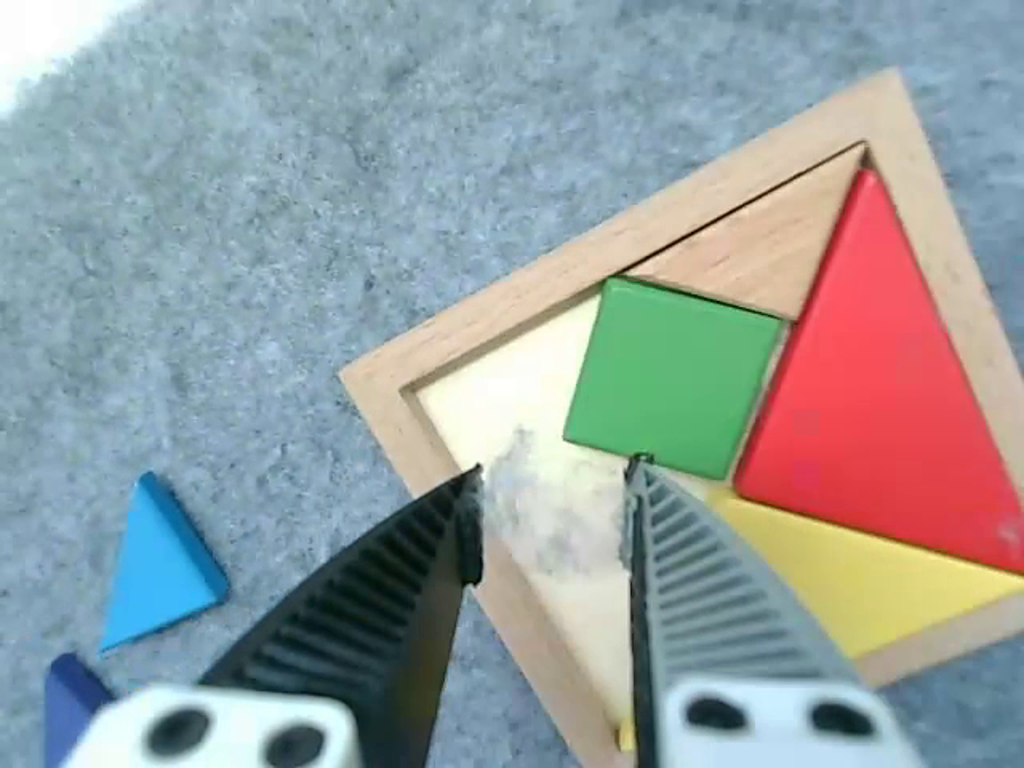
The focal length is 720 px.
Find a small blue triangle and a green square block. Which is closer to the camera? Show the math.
Small blue triangle: pixel (168, 580), depth ≈ 16.6 cm
Green square block: pixel (674, 364), depth ≈ 14.5 cm
Compare the depths: 14.5 < 16.6
Answer: green square block
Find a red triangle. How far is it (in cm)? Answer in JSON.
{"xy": [869, 440], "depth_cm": 14.6}
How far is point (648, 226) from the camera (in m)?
0.14
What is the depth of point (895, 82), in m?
0.13
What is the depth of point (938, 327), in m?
0.14
